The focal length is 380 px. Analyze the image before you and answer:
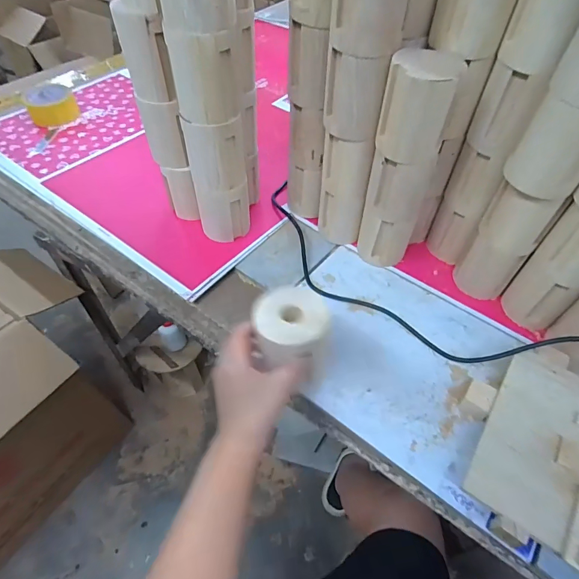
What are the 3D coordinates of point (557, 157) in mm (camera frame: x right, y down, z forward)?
(276, -136, 378)

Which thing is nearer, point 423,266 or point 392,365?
point 392,365

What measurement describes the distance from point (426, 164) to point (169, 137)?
13.81 inches

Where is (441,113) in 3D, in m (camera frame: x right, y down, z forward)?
(0.166, -0.192, 0.408)

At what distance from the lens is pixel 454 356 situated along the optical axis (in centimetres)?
50.7

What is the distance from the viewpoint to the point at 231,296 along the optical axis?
582mm

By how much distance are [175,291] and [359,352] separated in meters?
0.281

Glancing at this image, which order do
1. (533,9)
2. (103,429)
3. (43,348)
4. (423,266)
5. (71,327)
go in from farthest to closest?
1. (71,327)
2. (103,429)
3. (43,348)
4. (423,266)
5. (533,9)

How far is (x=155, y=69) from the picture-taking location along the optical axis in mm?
484

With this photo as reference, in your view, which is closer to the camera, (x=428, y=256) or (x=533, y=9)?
(x=533, y=9)

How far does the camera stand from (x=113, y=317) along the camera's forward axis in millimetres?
1366

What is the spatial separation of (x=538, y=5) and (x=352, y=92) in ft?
0.630

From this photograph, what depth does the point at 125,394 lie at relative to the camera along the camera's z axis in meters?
1.172

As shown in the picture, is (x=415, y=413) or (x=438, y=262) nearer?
(x=415, y=413)

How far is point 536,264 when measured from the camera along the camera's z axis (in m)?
0.492

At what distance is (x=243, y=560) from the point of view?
0.911m

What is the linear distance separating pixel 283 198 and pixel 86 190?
0.366 metres

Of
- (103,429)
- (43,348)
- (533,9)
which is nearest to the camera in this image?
(533,9)

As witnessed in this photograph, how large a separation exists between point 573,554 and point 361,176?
480 millimetres

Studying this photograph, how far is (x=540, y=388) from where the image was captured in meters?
0.452

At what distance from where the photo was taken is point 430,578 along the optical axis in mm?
505

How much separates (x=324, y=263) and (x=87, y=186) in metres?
0.479

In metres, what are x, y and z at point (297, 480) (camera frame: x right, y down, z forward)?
(0.026, 0.523, 1.034)
